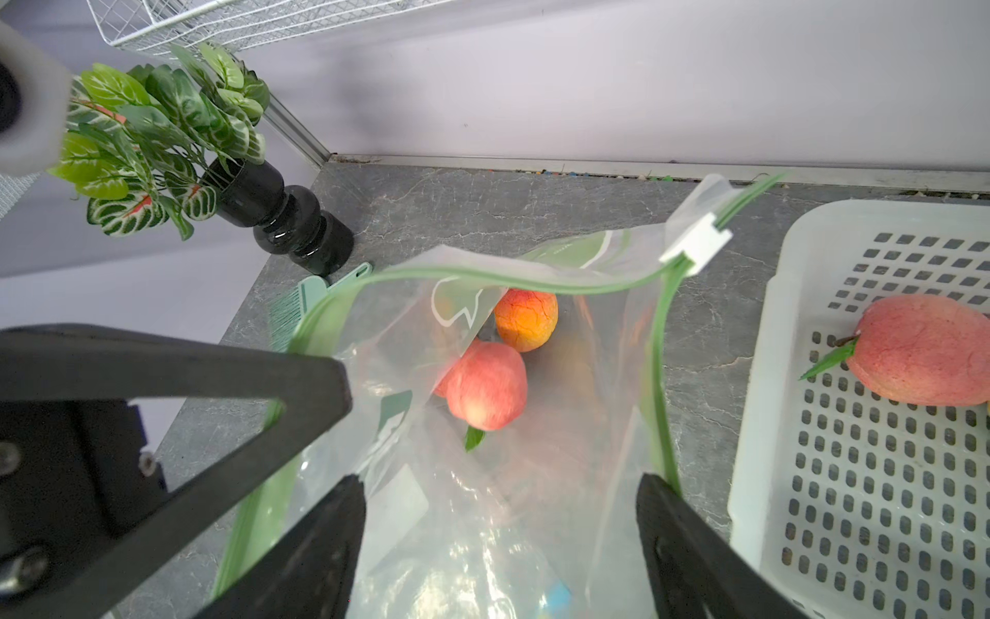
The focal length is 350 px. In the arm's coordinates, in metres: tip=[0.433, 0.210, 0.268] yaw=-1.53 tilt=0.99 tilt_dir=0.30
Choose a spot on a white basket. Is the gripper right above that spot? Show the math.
White basket: pixel (861, 495)
Where the gripper would land: (604, 497)
Gap right in the image ≈ 0.175 m
Gap up in the image ≈ 0.003 m
Image right, in the arm's axes = (cos(yaw), sin(yaw)) = (cos(-1.53), sin(-1.53)) = (0.041, -0.999)
Image up, in the arm's axes = (-sin(yaw), cos(yaw)) = (0.999, 0.041)
Move = gap right × image right + gap up × image up = 0.175 × (0.041, -0.999) + 0.003 × (0.999, 0.041) = (0.010, -0.175) m
Target = tip + move = (0.433, 0.210) + (0.010, -0.175) = (0.443, 0.035) m
Length of the move = √(0.010² + (-0.175)²) = 0.175 m
Lined up (within 0.02 m)? 0.175 ≥ 0.02, so no
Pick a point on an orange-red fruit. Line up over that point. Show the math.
Orange-red fruit: pixel (486, 385)
Where the gripper would land: (604, 497)
Gap right in the image ≈ -0.072 m
Gap up in the image ≈ 0.073 m
Image right, in the arm's axes = (cos(yaw), sin(yaw)) = (cos(-1.53), sin(-1.53)) = (0.041, -0.999)
Image up, in the arm's axes = (-sin(yaw), cos(yaw)) = (0.999, 0.041)
Move = gap right × image right + gap up × image up = -0.072 × (0.041, -0.999) + 0.073 × (0.999, 0.041) = (0.070, 0.075) m
Target = tip + move = (0.433, 0.210) + (0.070, 0.075) = (0.503, 0.285) m
Length of the move = √(0.070² + 0.075²) = 0.103 m
Already lined up (within 0.02 m)? 0.103 ≥ 0.02, so no
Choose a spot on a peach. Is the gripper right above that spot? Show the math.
Peach: pixel (520, 323)
Where the gripper would land: (604, 497)
Gap right in the image ≈ -0.049 m
Gap up in the image ≈ 0.130 m
Image right, in the arm's axes = (cos(yaw), sin(yaw)) = (cos(-1.53), sin(-1.53)) = (0.041, -0.999)
Image up, in the arm's axes = (-sin(yaw), cos(yaw)) = (0.999, 0.041)
Move = gap right × image right + gap up × image up = -0.049 × (0.041, -0.999) + 0.130 × (0.999, 0.041) = (0.128, 0.054) m
Target = tip + move = (0.433, 0.210) + (0.128, 0.054) = (0.561, 0.264) m
Length of the move = √(0.128² + 0.054²) = 0.139 m
Lined up (within 0.02 m)? 0.139 ≥ 0.02, so no
